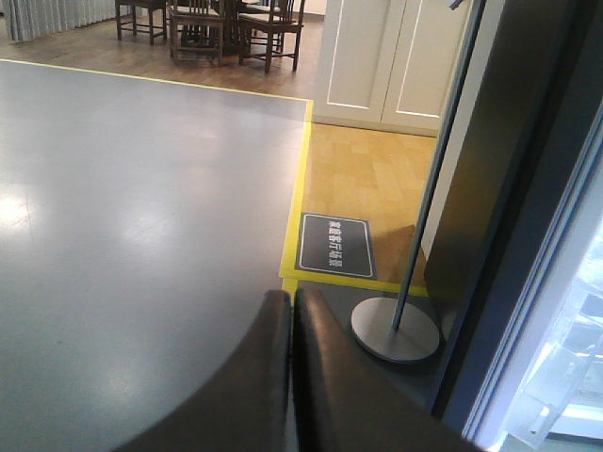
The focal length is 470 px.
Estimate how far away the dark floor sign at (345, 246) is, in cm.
188.0
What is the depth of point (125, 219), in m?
1.914
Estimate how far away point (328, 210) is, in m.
2.149
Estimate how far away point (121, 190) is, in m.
2.135
